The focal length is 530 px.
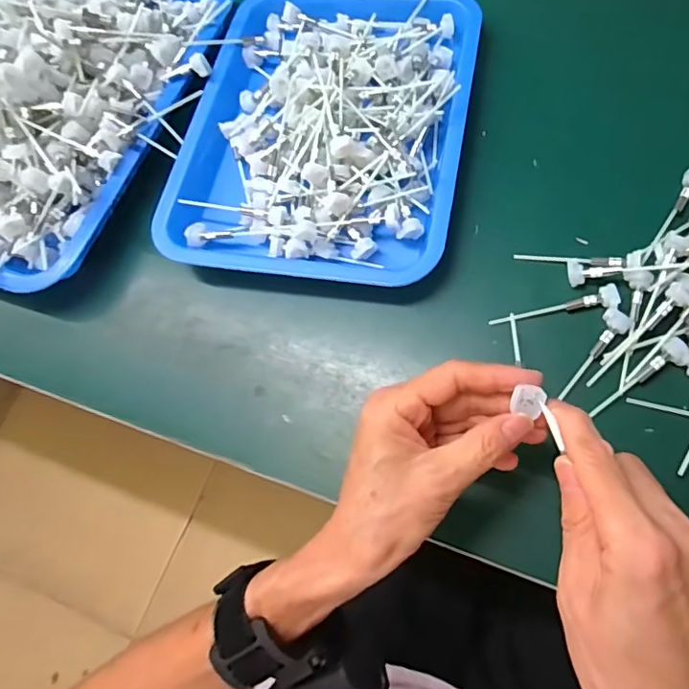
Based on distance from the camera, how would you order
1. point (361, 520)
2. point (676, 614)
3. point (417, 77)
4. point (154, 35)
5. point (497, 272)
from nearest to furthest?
point (676, 614) < point (361, 520) < point (497, 272) < point (417, 77) < point (154, 35)

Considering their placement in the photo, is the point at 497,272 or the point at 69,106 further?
the point at 69,106

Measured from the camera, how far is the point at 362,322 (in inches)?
15.53

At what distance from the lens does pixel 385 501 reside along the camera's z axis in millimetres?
259

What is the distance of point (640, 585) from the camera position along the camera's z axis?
0.651 ft

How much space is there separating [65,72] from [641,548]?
1.768 feet

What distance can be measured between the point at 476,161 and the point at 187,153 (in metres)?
0.236

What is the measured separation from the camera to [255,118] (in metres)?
0.448

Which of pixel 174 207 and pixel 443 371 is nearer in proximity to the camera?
pixel 443 371

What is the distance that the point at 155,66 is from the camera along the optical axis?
0.476 metres

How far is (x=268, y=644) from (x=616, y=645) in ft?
0.540

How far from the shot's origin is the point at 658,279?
1.076 ft

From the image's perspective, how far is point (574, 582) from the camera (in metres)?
0.229

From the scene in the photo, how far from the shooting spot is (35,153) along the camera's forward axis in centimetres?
44.9

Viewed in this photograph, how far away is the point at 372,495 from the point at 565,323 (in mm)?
188

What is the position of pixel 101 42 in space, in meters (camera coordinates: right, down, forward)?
(-0.207, -0.263, 0.471)

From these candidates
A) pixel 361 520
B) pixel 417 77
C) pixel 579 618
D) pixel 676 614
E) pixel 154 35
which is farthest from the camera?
pixel 154 35

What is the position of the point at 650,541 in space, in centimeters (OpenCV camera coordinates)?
(11.8, 7.5, 19.9)

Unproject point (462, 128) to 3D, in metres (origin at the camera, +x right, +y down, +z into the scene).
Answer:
(0.092, -0.167, 0.387)

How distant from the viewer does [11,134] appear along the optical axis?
1.448ft

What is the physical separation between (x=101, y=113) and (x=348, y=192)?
0.731ft

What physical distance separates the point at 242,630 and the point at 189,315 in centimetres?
22.4
